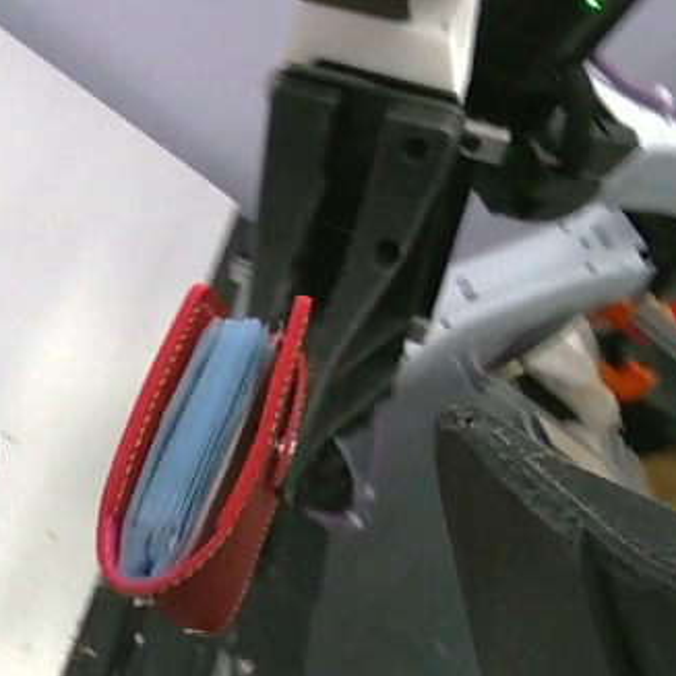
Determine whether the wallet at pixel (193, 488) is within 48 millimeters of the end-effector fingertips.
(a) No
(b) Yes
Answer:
(b) Yes
